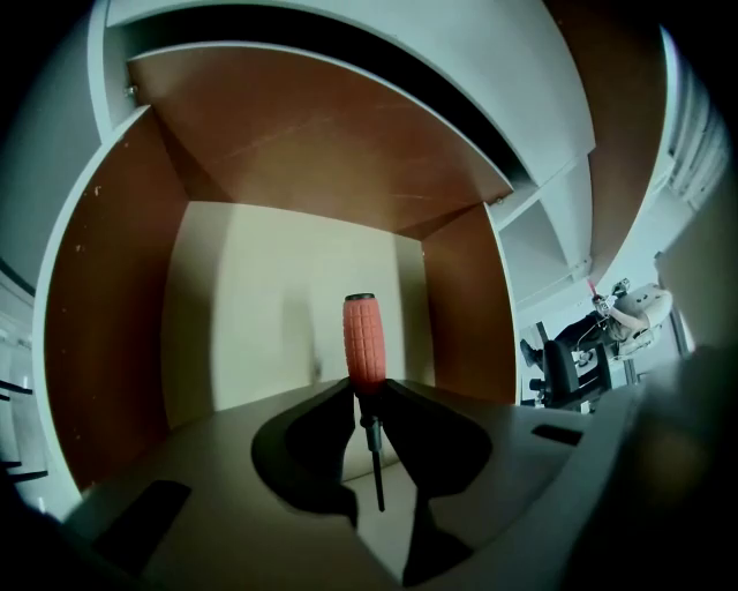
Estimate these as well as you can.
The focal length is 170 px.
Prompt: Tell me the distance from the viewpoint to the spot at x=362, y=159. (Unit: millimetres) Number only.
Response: 106

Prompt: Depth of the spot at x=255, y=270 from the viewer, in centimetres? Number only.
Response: 12.7

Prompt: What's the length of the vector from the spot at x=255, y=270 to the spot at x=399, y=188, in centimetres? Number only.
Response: 13.9

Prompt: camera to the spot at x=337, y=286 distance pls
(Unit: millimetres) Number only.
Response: 157

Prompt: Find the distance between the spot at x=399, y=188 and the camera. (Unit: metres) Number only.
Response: 0.136

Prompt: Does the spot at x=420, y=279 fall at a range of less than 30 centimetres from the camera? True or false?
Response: True

